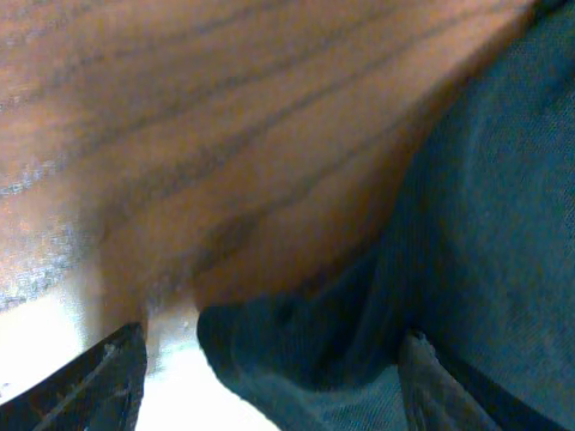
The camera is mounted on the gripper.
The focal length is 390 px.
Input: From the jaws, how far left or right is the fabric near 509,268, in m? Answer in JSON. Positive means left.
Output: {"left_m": -0.066}
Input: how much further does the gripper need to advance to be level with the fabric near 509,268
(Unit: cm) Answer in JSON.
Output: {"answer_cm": 2.0}
